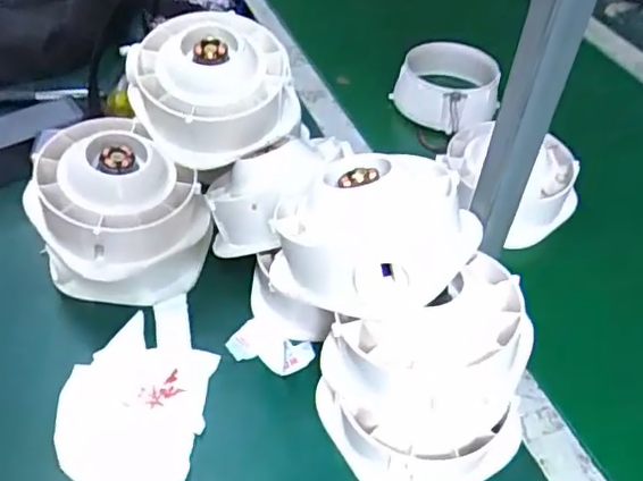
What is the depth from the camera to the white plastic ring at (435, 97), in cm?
77.2
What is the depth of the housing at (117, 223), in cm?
55.8
